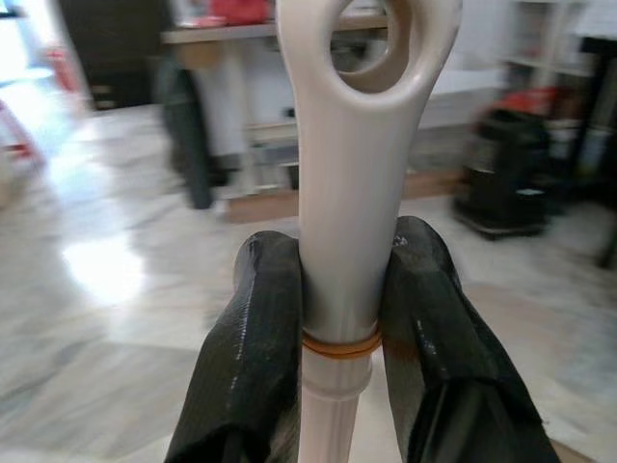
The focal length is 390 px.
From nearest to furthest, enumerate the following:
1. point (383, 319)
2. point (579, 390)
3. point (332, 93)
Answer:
point (332, 93) → point (383, 319) → point (579, 390)

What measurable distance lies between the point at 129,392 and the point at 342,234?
1.057 meters

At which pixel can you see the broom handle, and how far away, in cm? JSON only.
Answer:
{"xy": [351, 183], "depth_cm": 7.0}

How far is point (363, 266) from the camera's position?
8.1 cm

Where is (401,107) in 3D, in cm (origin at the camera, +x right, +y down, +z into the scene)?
(1.4, -2.0, 6.4)

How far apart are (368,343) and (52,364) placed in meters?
1.214

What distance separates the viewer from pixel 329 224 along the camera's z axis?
7.6cm

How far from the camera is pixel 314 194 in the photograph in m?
0.074

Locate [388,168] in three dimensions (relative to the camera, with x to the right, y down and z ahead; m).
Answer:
(0.014, -0.011, 0.070)

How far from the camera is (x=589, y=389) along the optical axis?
35.41 inches

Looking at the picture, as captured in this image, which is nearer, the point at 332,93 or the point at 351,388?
the point at 332,93

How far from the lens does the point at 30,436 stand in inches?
34.67

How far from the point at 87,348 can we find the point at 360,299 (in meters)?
1.206

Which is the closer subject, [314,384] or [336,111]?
[336,111]

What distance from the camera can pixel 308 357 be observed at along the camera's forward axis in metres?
0.094

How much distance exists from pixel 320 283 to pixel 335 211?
0.018 metres

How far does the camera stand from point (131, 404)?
0.925 m

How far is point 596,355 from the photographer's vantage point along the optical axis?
964 mm
